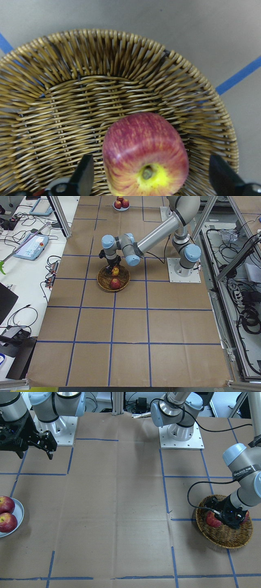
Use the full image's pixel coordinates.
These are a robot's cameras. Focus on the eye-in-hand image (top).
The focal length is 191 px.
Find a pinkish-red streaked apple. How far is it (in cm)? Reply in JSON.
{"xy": [144, 159], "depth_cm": 13.1}
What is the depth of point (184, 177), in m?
0.141
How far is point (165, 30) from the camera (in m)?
0.185
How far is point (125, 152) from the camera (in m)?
0.132
